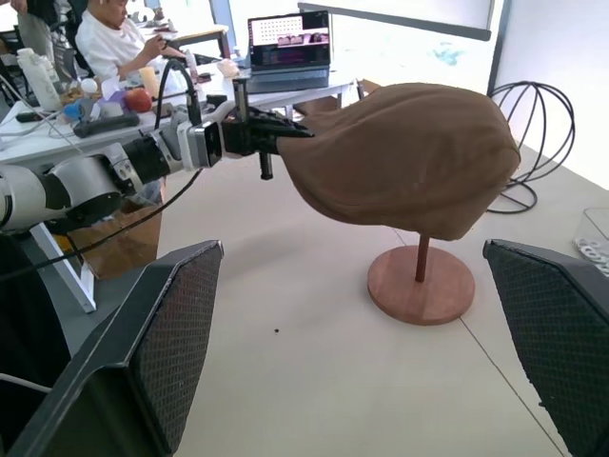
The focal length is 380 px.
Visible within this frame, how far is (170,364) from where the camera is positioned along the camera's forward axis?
68 mm

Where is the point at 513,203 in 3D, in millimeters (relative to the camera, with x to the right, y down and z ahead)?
(390, -46, 680)

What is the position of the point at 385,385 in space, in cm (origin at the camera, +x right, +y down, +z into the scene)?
(9.5, 17.3, 41.2)

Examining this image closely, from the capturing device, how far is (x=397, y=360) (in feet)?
1.43

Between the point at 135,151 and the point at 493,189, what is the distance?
390 millimetres

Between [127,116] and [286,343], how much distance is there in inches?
40.10

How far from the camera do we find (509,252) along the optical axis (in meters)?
0.09

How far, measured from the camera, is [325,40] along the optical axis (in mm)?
1399

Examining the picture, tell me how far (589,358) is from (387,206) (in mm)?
320

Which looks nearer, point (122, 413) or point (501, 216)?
point (122, 413)

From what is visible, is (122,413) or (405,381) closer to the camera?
(122,413)

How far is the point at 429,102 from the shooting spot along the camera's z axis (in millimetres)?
359

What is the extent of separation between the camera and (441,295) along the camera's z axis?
498mm

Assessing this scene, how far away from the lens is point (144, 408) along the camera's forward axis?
0.06m

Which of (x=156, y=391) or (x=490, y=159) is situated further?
(x=490, y=159)

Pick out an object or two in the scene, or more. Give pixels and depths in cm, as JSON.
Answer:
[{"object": "person", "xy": [115, 35], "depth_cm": 162.7}, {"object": "laptop", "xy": [288, 41], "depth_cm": 141.3}]

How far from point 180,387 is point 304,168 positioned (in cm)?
34.5

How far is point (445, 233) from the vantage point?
378mm
